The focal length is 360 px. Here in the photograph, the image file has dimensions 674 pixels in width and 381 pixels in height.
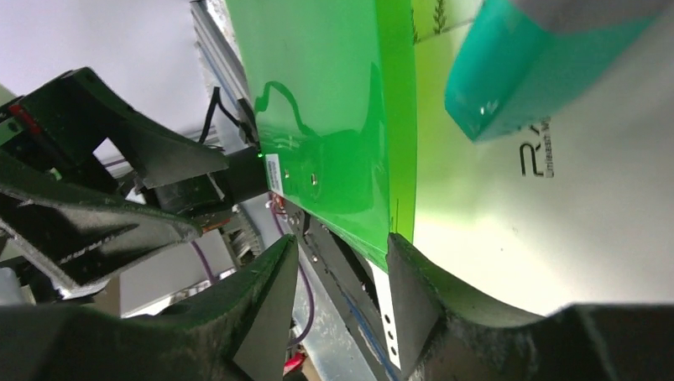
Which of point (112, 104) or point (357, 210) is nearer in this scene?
point (357, 210)

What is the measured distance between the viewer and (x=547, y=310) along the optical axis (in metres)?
0.147

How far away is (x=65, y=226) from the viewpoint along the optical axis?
21.2 cm

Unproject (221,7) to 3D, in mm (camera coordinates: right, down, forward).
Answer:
(-139, -219, 436)

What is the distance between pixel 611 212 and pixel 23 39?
67.4 centimetres

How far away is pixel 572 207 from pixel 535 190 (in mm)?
14

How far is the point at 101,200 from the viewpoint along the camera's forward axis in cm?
20.8

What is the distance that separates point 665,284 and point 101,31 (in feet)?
2.211

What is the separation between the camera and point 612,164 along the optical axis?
11.1cm

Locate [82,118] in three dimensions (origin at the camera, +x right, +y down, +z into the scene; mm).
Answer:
(-183, -52, 262)

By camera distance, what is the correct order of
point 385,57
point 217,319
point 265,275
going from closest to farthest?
point 217,319, point 265,275, point 385,57

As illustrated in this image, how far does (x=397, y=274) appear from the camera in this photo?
0.115 metres

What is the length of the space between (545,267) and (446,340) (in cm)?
10.5

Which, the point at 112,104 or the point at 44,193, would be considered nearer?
the point at 44,193

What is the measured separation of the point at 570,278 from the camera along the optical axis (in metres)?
0.134

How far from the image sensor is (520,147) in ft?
0.447

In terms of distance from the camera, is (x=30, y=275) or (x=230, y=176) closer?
(x=230, y=176)

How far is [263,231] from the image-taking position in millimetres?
743

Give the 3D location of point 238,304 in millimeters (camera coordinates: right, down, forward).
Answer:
(-21, 24, 77)

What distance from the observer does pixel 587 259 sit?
12.6 centimetres

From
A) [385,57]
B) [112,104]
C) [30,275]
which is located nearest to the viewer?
[385,57]

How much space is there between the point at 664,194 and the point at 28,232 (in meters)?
0.282

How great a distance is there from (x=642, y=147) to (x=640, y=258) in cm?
3.5
